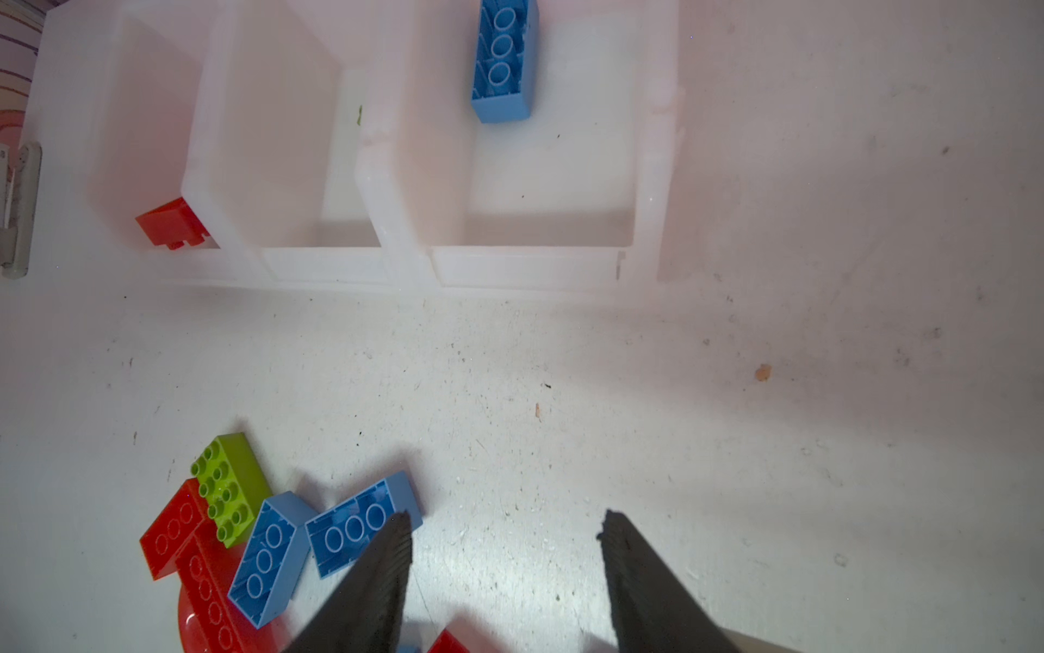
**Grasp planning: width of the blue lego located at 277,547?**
about 3.9 centimetres

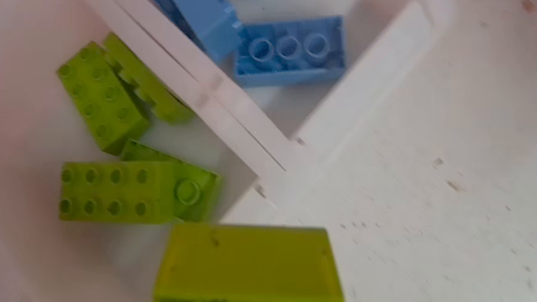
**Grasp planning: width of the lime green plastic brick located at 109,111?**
about 3.2 centimetres

